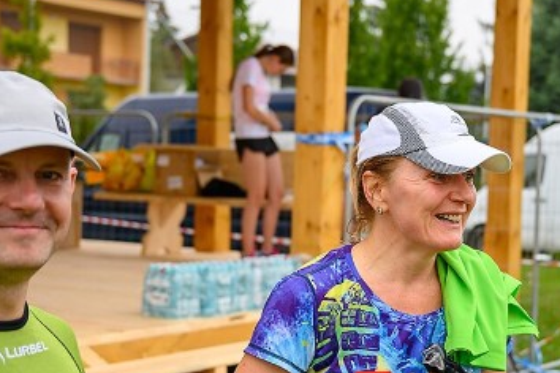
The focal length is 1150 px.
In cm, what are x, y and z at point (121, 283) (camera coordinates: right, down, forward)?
(-112, 70, 835)

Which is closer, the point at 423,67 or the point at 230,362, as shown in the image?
the point at 230,362

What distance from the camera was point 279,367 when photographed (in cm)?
227

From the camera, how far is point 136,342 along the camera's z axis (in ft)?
19.8

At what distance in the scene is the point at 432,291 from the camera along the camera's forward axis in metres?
2.38

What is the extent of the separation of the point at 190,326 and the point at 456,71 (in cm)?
1876

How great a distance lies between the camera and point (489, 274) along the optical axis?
244cm

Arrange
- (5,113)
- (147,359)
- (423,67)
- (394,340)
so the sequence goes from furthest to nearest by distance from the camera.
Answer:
(423,67)
(147,359)
(394,340)
(5,113)

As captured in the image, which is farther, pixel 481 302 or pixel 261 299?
pixel 261 299

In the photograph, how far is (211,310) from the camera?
6812 mm

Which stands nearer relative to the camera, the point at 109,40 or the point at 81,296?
the point at 81,296

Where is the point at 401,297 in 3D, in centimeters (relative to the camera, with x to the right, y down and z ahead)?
(25, 23, 233)

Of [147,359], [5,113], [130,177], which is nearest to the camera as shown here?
[5,113]

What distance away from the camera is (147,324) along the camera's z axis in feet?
21.0

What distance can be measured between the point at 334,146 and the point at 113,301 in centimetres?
174

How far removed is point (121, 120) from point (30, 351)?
15238mm

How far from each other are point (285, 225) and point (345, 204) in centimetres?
775

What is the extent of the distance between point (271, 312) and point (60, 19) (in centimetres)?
5369

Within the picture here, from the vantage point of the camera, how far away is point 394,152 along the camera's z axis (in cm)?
232

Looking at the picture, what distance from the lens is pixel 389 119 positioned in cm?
238

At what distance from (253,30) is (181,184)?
1314cm

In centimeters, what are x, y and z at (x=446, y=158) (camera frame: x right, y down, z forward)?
(33, -6, 227)

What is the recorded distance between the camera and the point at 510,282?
2.47 meters
